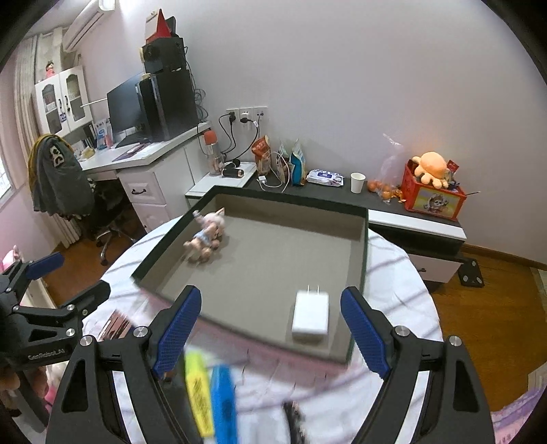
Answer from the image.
Checking: how far is point (209, 263) from my camera right now?
31.5 cm
I wonder if the small pig figurine at (207, 235) is further away from the camera than the white charger plug at (310, 315). Write 1 for yes and 0 for no.
1
Of the red toy crate at (432, 194) and point (389, 290), which has the smaller depth?
point (389, 290)
What's the z-distance of the yellow marker at (198, 392) from the camera?
16.8 cm
